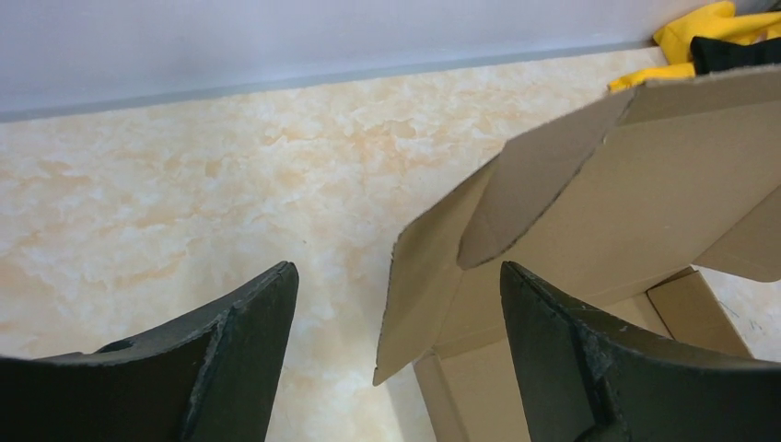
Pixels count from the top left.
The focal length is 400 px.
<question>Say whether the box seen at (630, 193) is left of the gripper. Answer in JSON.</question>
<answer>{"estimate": false}</answer>
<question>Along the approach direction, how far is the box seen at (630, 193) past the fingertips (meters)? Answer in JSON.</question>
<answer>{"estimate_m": 0.069}</answer>
